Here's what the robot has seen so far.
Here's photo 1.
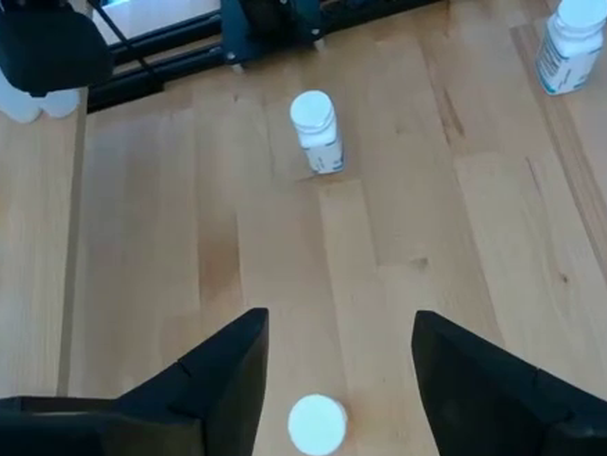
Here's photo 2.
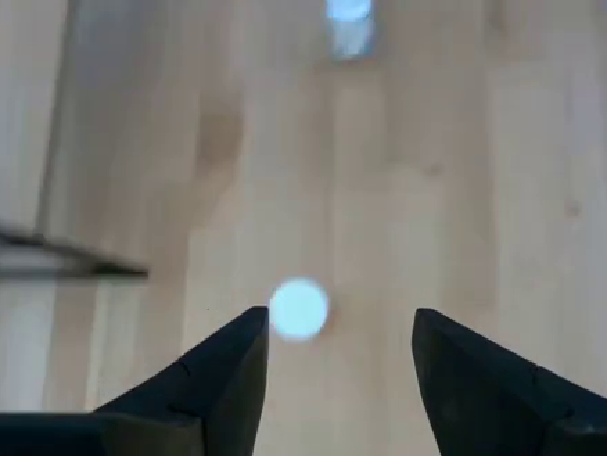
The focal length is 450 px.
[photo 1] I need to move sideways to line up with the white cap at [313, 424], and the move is 2mm to the left.
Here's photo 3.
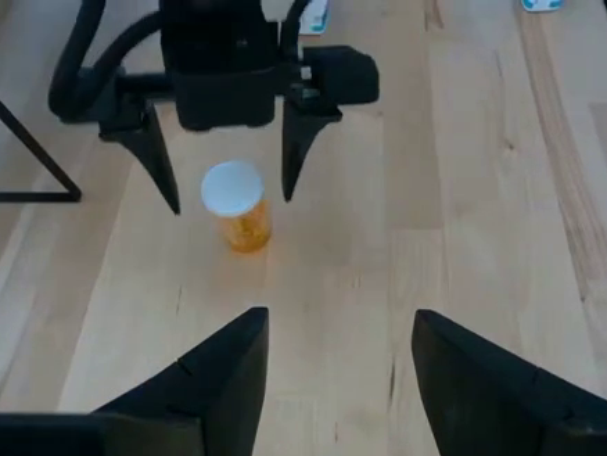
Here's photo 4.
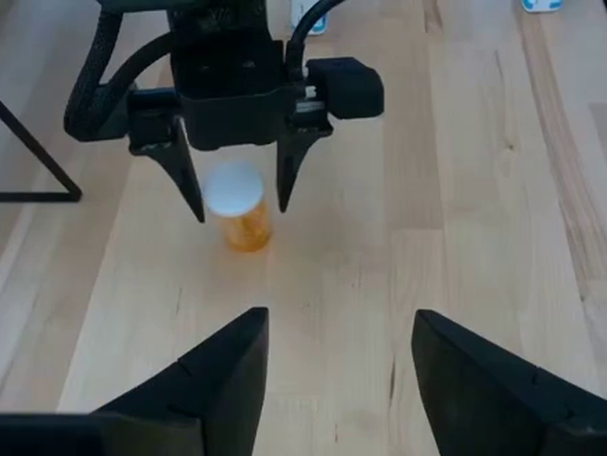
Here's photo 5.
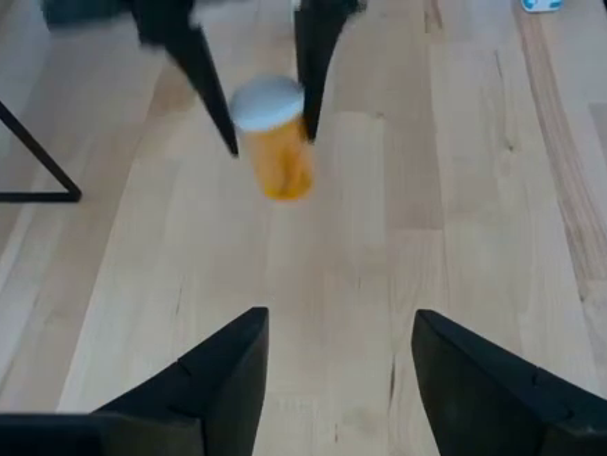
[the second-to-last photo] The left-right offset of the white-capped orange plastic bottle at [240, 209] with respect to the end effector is 54mm to the left.
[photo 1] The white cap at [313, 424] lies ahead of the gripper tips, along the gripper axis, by 181mm.
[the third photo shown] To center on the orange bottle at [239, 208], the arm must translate left.
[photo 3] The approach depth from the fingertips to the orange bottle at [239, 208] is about 208mm.
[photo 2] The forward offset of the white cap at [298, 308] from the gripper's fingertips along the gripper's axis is 209mm.
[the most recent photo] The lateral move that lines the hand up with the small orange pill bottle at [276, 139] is 25mm to the left.
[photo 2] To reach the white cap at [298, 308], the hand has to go left.
